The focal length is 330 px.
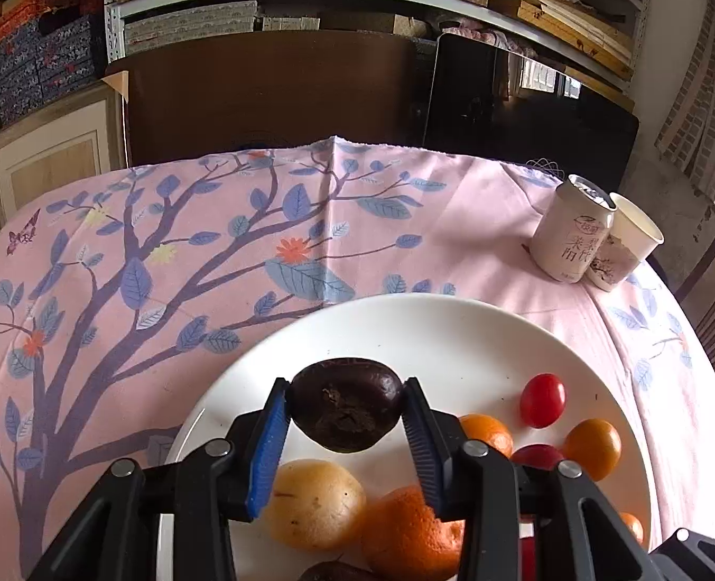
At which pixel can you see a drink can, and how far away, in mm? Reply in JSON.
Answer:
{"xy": [574, 237], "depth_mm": 234}

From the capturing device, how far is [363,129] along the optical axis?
864 millimetres

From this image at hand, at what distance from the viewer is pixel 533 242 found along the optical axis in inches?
11.01

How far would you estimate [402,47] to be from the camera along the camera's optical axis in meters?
0.72

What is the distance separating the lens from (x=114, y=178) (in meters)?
0.30

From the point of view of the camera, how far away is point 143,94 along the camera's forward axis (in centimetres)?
64.2

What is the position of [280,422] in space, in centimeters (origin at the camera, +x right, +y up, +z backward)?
(-2.5, -4.4, -10.0)

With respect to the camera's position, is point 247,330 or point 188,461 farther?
point 247,330

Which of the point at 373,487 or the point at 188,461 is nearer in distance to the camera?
the point at 188,461

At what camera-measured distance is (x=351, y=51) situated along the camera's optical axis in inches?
28.03

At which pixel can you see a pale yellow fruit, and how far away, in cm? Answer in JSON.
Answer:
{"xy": [315, 504], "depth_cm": 9.8}

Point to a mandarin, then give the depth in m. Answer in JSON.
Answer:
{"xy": [410, 538], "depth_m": 0.086}

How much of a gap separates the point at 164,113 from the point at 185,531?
99.1 cm

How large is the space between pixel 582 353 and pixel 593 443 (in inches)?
4.24

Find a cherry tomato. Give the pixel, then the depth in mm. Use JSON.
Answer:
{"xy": [542, 400], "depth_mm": 152}

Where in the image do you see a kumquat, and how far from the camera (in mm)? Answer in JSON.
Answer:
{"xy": [593, 448], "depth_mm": 121}

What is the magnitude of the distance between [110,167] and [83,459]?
2.937 feet

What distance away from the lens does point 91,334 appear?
0.17 meters

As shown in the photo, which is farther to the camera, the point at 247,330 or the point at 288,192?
the point at 288,192

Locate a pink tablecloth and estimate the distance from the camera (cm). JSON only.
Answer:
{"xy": [191, 255], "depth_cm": 22.9}

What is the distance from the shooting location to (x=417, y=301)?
183mm

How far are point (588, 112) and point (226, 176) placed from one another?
1206 millimetres

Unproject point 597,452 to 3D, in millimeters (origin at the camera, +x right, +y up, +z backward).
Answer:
(127, -82, -119)
